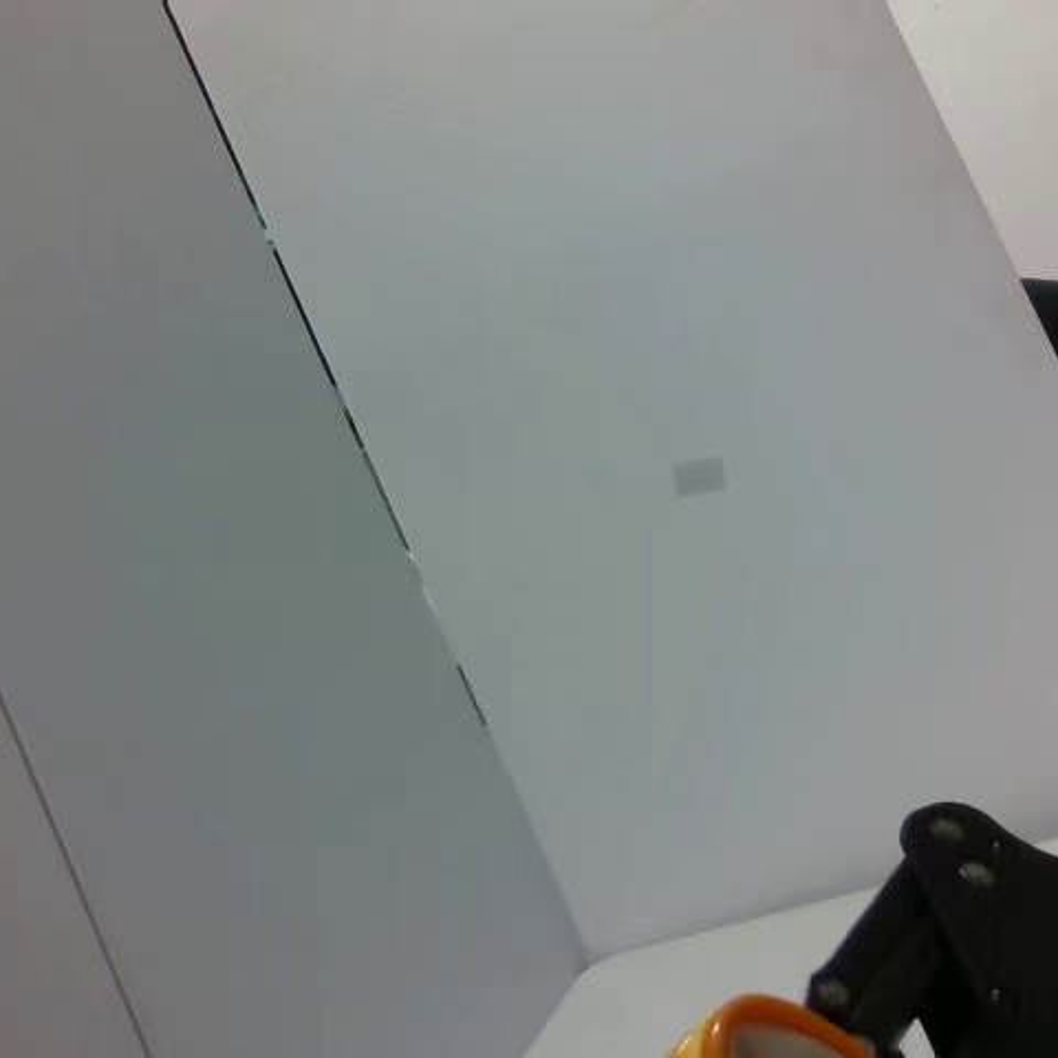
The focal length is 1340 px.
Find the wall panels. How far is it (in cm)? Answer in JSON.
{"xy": [393, 441], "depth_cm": 93.8}
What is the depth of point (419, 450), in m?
0.931
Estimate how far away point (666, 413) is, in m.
0.857
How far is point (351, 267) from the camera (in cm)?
93.1
